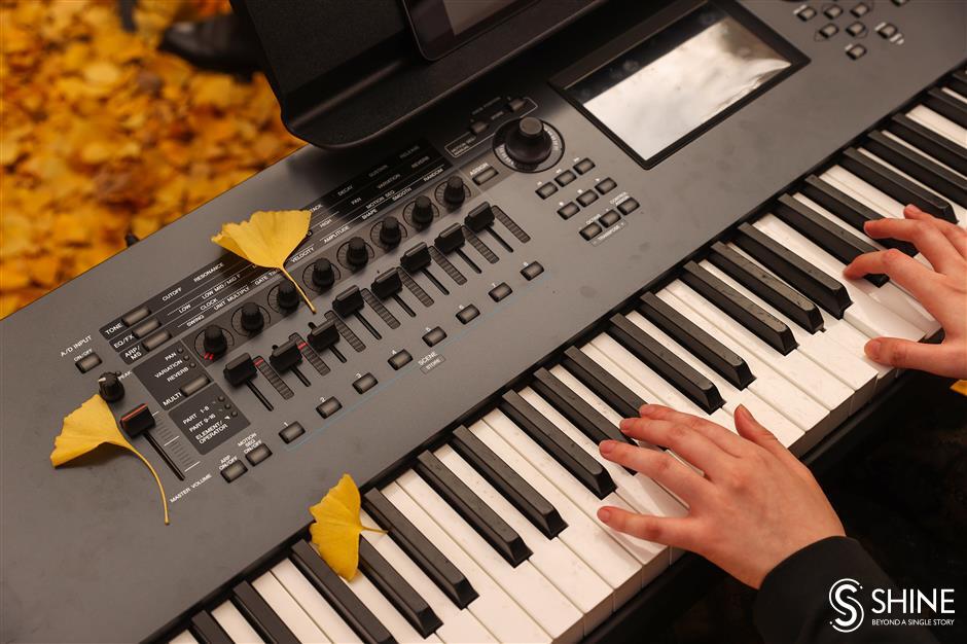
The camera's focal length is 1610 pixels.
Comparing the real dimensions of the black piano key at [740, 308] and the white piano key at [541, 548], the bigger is the white piano key.
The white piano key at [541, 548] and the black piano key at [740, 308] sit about 0.207 metres from each other.
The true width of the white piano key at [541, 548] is 0.021 metres.
